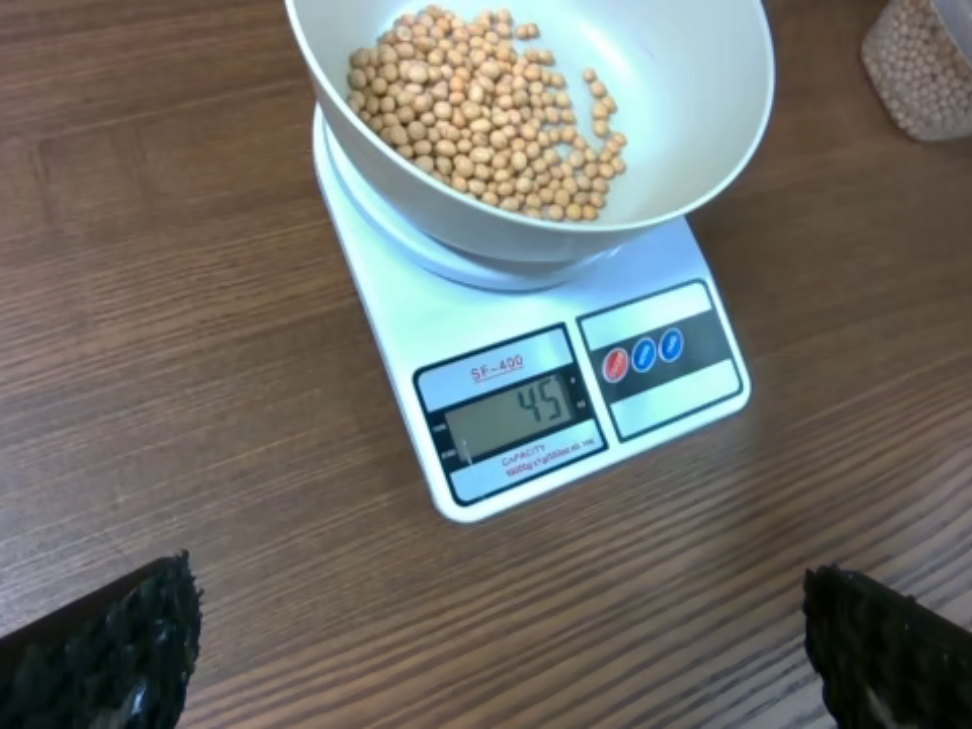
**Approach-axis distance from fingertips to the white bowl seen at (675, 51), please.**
That'd be 22.6 centimetres.

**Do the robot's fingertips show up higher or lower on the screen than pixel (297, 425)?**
In the frame, the robot's fingertips appear lower than pixel (297, 425).

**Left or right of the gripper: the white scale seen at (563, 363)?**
For the white scale seen at (563, 363), it's right.

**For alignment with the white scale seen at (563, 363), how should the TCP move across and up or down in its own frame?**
Move 1.9 centimetres right and 4.4 centimetres down.

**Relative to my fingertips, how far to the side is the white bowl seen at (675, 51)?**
I'd say 6.4 centimetres right.

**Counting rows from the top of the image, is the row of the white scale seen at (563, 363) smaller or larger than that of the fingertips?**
The row number is smaller for the white scale seen at (563, 363).

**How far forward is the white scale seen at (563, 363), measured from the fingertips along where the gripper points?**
About 17.0 centimetres, forward only.

